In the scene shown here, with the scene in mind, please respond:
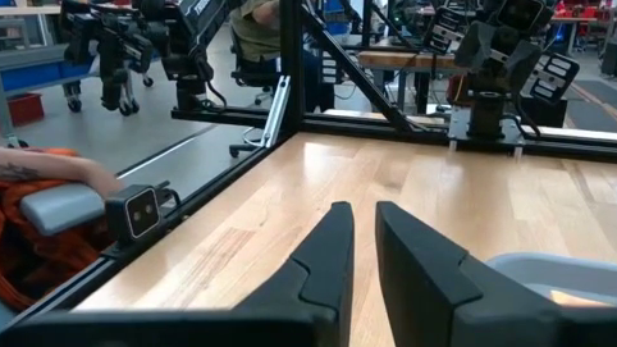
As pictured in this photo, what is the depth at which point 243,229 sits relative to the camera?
0.477 meters

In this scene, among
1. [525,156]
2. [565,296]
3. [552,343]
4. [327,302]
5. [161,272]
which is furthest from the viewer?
[525,156]

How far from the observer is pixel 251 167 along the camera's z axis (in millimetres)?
677

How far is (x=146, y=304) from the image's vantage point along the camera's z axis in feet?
1.207

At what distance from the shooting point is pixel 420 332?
0.076 meters

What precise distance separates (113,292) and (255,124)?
1.931 ft

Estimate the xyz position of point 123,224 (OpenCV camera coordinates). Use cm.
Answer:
(-19.3, 5.3, 44.5)

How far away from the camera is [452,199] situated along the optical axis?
53.7cm

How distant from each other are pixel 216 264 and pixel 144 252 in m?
0.089

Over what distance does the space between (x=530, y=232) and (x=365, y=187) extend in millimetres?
219

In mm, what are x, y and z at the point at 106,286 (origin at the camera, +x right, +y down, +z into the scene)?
(-187, 104, 398)

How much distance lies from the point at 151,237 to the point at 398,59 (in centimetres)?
202.4

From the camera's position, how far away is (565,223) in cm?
46.9

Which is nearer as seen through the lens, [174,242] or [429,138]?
[174,242]

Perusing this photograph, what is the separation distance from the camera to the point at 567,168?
632 millimetres

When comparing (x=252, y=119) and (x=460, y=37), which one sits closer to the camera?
(x=460, y=37)

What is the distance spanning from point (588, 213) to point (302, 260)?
21.60 inches

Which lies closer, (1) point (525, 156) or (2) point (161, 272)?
(2) point (161, 272)

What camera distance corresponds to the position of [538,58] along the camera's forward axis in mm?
481

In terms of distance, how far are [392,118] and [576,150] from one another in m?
0.329

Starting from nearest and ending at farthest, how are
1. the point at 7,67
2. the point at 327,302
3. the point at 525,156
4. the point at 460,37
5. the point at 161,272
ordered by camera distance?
the point at 327,302 → the point at 161,272 → the point at 460,37 → the point at 525,156 → the point at 7,67

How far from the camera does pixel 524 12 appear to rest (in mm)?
491

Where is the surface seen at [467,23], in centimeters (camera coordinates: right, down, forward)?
(21.4, -20.1, 52.7)
